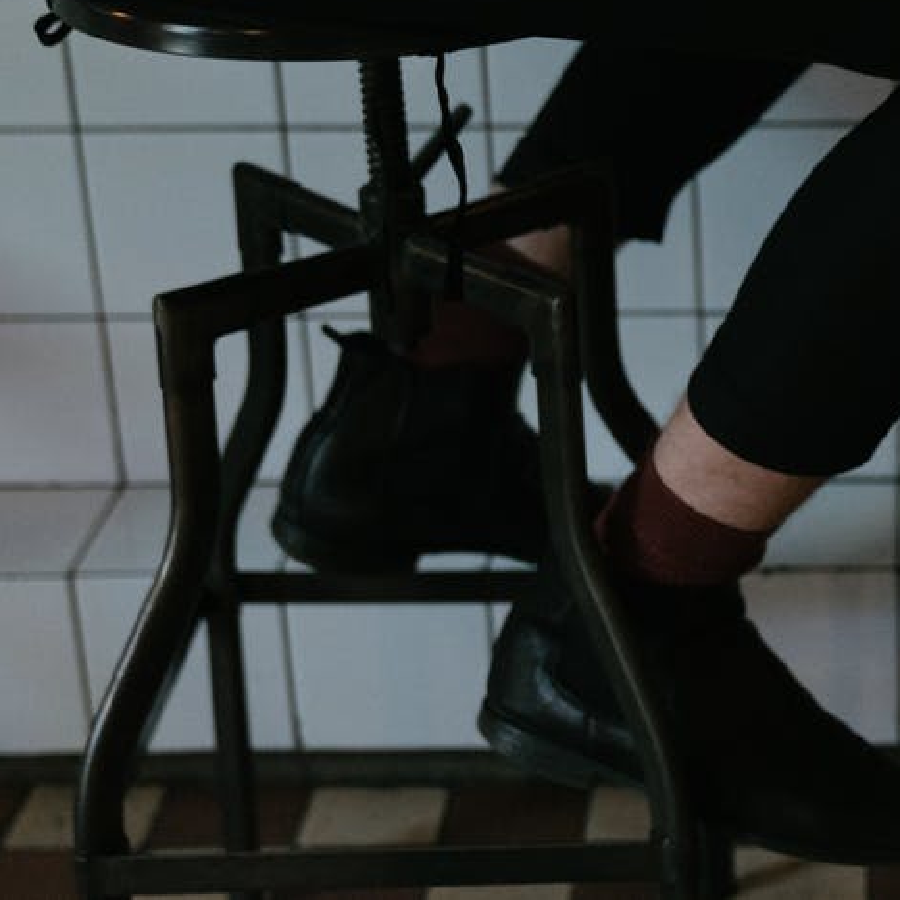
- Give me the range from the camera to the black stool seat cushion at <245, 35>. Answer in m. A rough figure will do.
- 1.8 m from the camera.
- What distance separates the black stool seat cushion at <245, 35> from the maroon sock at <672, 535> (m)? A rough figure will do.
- roughly 0.4 m
